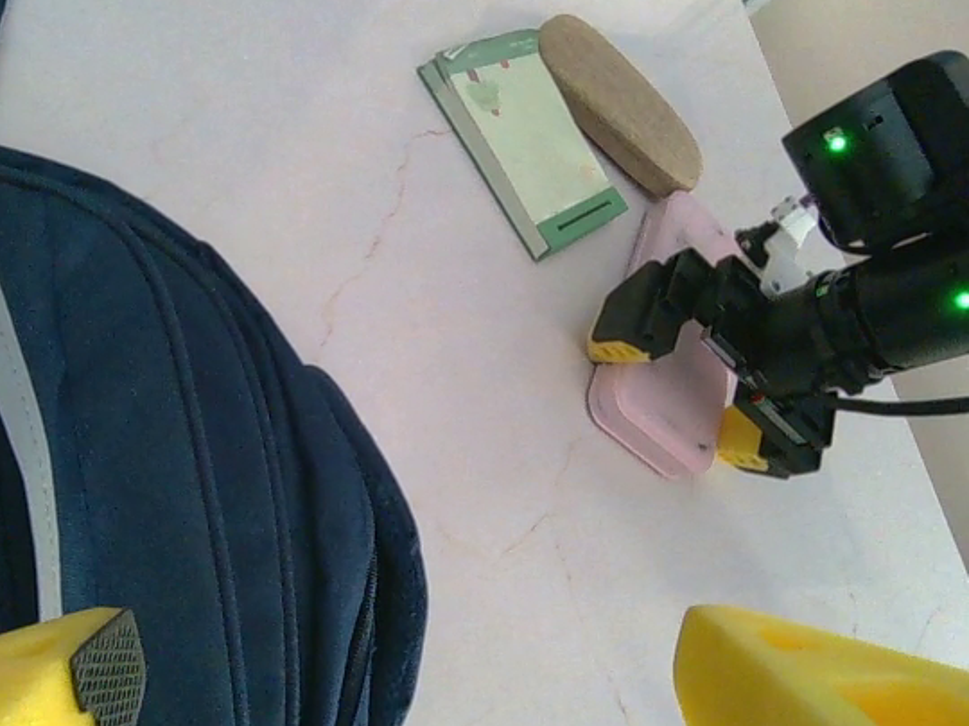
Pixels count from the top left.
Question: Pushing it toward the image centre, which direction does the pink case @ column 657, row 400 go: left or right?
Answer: Left.

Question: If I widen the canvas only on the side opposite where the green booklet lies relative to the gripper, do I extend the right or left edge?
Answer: Left.

